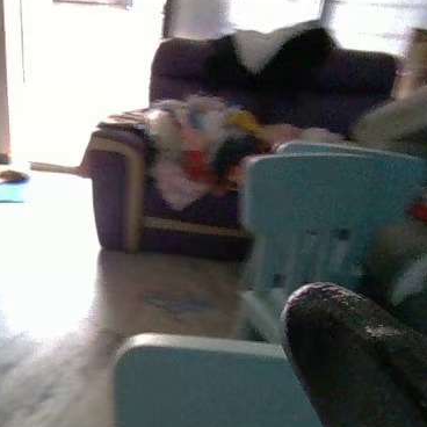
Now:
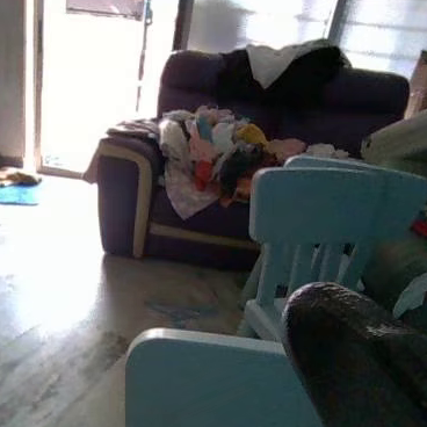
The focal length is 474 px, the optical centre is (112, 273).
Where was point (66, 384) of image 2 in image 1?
[63, 385]
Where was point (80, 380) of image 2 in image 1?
[77, 380]
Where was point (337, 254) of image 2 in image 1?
[334, 241]
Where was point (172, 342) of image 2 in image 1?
[161, 349]
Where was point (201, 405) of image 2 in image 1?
[194, 412]
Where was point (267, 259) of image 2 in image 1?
[263, 249]
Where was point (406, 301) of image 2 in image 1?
[406, 285]
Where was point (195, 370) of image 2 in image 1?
[186, 376]
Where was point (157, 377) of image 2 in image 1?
[146, 385]
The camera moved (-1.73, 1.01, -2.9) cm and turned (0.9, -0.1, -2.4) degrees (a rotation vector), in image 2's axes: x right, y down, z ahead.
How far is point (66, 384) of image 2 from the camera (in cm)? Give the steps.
Match in image 1: (63, 385)
Lens distortion: small
Without the rotation = (63, 385) rotated by (-0.9, 0.1, 2.4) degrees = (59, 391)
Disparity in x = 59 - 66 = -7 px, too small to triangulate
Depth by eye ≈ 138.0 cm
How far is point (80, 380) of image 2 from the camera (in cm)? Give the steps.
Match in image 1: (77, 380)
Lens distortion: small
Without the rotation = (77, 380) rotated by (-0.9, 0.1, 2.4) degrees = (73, 386)
Disparity in x = 73 - 80 = -7 px, too small to triangulate
Depth by eye ≈ 140.0 cm
